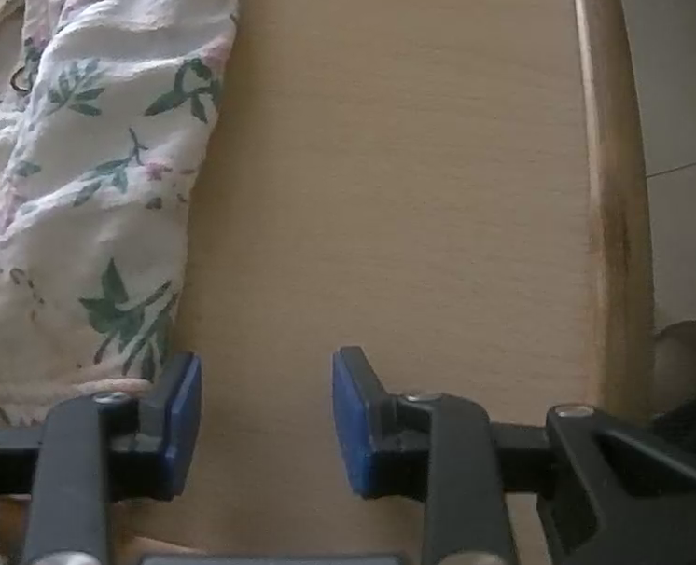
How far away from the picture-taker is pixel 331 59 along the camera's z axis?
21.8cm

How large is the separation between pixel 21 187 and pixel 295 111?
0.283ft

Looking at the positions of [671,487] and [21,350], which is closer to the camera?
[671,487]

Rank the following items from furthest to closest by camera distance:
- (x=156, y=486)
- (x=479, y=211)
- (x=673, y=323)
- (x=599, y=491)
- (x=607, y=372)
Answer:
(x=673, y=323) > (x=479, y=211) > (x=607, y=372) > (x=156, y=486) > (x=599, y=491)

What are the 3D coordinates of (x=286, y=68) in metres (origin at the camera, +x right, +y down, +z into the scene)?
(-0.019, -0.070, 0.220)

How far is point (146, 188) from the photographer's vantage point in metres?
0.18

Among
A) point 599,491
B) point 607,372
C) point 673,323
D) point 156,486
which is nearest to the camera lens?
point 599,491

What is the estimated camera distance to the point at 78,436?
3.11 inches

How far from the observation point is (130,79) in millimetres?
191

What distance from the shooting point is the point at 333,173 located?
19.9 centimetres

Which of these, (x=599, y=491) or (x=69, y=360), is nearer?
(x=599, y=491)

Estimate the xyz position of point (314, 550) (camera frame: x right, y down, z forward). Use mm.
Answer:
(-6, 63, 156)

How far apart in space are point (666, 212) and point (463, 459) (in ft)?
2.12

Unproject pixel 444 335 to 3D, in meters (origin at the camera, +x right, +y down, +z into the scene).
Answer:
(0.024, 0.013, 0.173)

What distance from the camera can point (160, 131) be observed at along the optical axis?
0.19 m

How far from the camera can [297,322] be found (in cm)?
18.1

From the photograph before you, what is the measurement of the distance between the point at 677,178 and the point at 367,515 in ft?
2.03

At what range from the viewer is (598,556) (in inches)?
2.27

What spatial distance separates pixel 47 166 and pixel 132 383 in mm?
68

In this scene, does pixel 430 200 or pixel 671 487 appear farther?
pixel 430 200

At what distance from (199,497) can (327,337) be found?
0.05 m

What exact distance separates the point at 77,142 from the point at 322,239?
2.95 inches

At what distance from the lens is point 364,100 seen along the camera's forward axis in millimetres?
208
